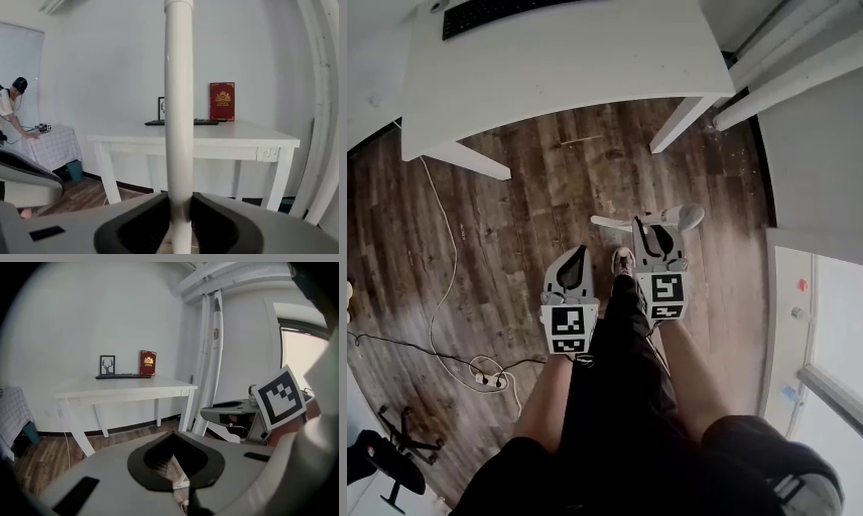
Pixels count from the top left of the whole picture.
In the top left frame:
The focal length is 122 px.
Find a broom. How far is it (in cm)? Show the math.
Pixel: (179, 91)
Endpoints: (165, 125), (193, 125)
Apparent span = 193 − 165 = 28 px
Real span ≈ 2.1 cm
Distance from the camera = focal length × real span / apparent span = 122 × 2.1 / 28 = 9.2 cm
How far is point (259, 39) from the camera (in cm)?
68.4
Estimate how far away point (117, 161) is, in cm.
120.5
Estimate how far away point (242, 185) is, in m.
0.853
